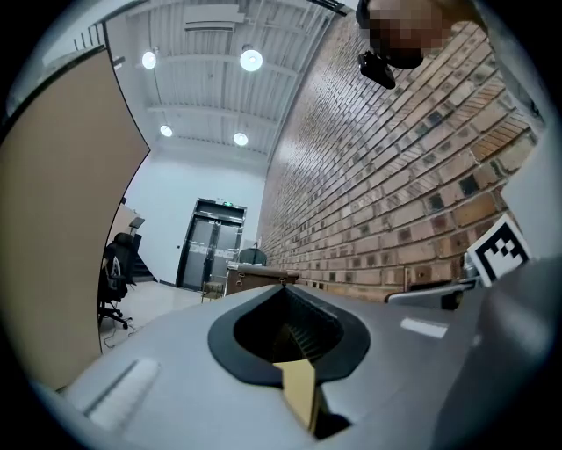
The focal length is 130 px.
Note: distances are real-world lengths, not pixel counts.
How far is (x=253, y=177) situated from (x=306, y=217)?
5.090 meters

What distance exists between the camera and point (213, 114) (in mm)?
3598

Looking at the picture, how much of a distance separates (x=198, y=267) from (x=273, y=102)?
6123 millimetres

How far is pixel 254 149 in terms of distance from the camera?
566.1 cm

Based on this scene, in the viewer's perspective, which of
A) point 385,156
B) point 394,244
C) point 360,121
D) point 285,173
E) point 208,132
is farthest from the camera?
point 208,132

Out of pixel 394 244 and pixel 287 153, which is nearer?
pixel 394 244

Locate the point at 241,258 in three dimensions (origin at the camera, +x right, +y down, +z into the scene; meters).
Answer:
(-0.654, 0.600, 2.112)

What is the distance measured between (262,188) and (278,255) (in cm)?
441.5

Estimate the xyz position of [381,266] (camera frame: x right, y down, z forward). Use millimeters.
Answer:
(338, 148, 373)

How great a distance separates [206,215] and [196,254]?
1440 mm

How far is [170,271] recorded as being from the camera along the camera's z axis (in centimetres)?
349.2

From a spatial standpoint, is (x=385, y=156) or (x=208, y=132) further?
(x=208, y=132)

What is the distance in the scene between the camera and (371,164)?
48.0 centimetres

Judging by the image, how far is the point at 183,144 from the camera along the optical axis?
15.876 ft

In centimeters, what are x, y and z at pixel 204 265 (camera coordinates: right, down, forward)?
(-260.4, 145.6, 399.3)

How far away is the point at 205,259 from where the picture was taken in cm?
407.2

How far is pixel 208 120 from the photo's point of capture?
409.0 cm

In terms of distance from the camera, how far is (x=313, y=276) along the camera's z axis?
770 millimetres

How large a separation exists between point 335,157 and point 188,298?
4035mm

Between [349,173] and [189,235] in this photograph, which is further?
[189,235]

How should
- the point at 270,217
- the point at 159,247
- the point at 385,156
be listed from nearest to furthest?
1. the point at 385,156
2. the point at 270,217
3. the point at 159,247

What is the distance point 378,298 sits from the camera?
34.9 centimetres

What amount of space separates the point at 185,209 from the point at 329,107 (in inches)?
204.66
